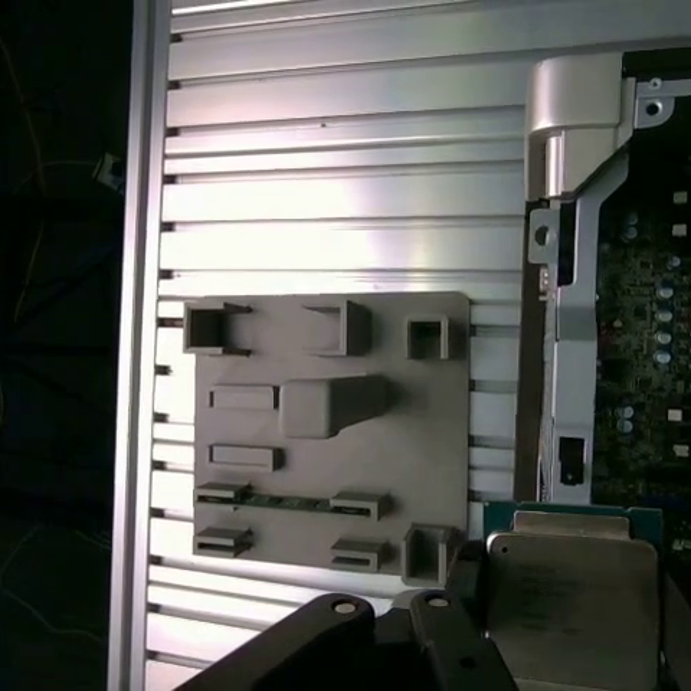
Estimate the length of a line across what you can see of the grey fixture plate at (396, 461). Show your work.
Physical span ≈ 21.0 cm
Opposite edges: (196, 437), (467, 437)
Span in pixels = 467 − 196 = 271 px
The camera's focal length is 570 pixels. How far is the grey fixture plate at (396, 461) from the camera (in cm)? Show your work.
Distance from the camera = focal length × physical span ÷ span in pixels = 570 × 21.0 ÷ 271 = 44.2 cm
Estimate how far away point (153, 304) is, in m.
0.467
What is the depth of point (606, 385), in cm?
36.4
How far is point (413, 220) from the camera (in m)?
0.418
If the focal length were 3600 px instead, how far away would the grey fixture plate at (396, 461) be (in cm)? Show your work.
Distance from the camera = focal length × physical span ÷ span in pixels = 3600 × 21.0 ÷ 271 = 279.0 cm
